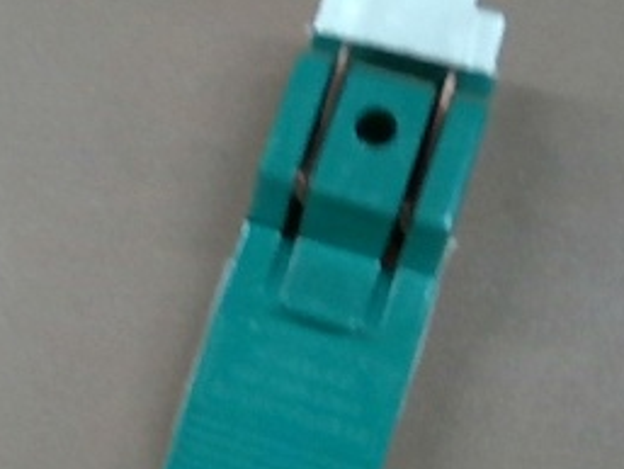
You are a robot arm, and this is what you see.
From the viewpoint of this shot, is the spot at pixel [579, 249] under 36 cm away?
yes
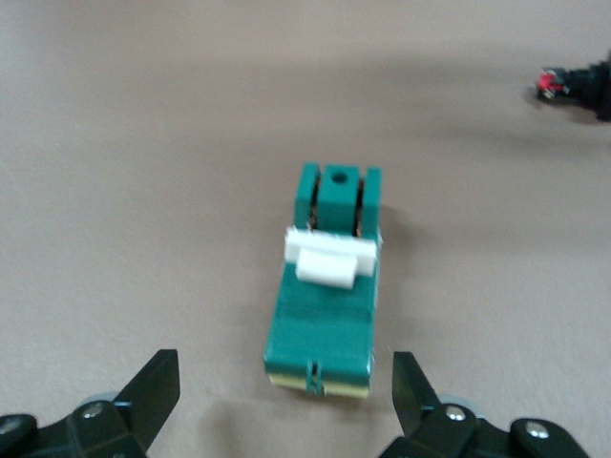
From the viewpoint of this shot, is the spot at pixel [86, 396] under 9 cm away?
no
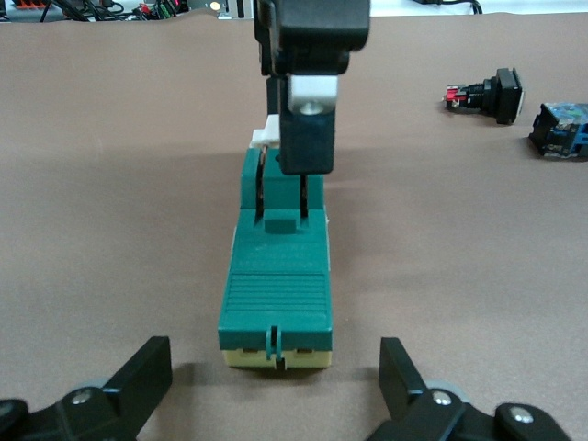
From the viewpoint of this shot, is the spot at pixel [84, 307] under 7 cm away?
no
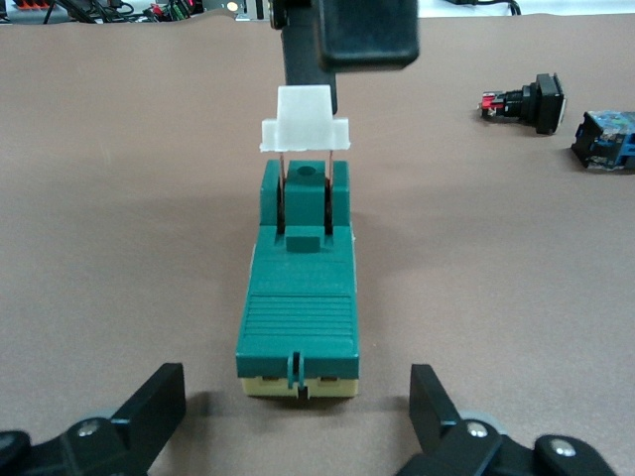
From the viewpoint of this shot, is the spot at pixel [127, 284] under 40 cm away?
yes
